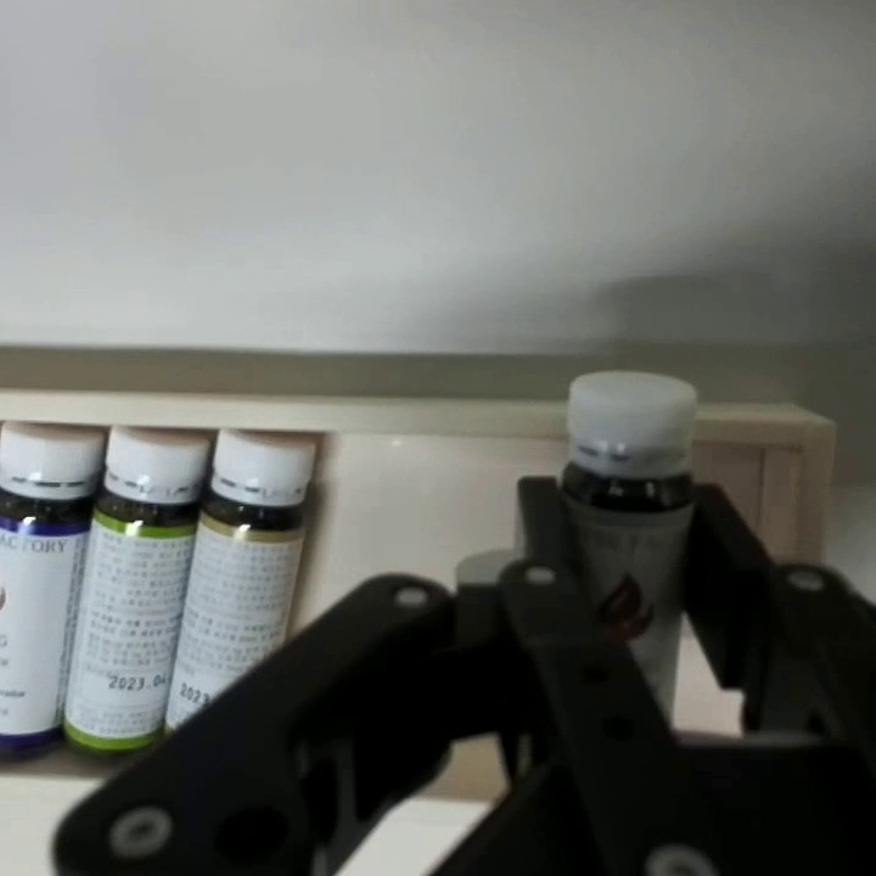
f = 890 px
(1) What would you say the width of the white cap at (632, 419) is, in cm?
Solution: 2.2
